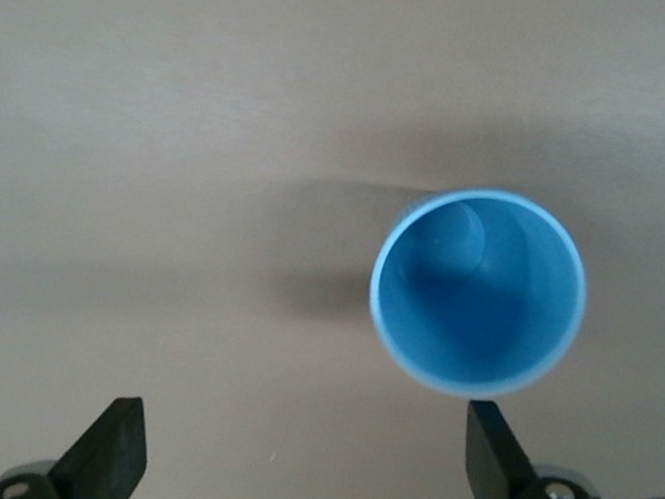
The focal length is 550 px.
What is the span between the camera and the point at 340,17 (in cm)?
28.2

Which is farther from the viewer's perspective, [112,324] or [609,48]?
[112,324]

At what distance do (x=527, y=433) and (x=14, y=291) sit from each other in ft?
1.042

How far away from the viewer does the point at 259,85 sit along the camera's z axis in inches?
11.48

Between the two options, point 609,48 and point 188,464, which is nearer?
point 609,48

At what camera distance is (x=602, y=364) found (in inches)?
12.65

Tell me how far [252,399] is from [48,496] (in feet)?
0.762

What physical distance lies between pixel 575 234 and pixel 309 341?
16.4 cm

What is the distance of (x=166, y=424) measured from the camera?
339mm

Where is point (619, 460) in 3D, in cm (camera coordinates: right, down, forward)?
(17.6, 12.9, 33.5)

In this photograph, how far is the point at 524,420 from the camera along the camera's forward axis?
33.1 cm

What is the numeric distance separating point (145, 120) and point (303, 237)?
10.8 centimetres

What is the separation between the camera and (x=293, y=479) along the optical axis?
34.5 cm

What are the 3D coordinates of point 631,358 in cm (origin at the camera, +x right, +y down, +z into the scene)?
(17.6, 6.4, 32.0)

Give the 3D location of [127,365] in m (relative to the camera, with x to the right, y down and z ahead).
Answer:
(-0.123, 0.069, 0.331)

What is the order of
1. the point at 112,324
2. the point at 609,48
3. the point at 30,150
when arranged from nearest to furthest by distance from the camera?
1. the point at 609,48
2. the point at 30,150
3. the point at 112,324

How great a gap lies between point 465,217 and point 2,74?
26.7cm

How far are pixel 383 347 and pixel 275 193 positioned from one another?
110mm

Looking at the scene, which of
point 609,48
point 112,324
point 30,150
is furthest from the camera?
point 112,324

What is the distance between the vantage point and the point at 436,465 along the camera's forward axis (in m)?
0.340

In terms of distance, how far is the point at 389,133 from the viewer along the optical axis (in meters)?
0.295

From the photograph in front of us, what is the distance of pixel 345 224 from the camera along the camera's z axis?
308 millimetres
